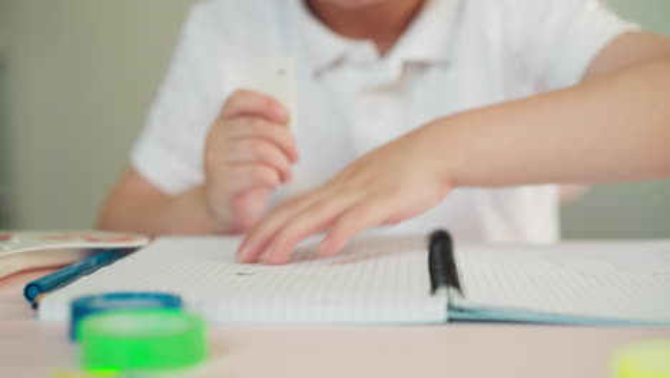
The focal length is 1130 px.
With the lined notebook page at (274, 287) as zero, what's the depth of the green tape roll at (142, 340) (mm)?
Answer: -111 mm
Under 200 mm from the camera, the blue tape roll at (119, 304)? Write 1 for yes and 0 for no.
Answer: 0
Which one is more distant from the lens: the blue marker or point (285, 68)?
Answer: point (285, 68)
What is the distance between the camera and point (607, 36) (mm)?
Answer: 728 mm
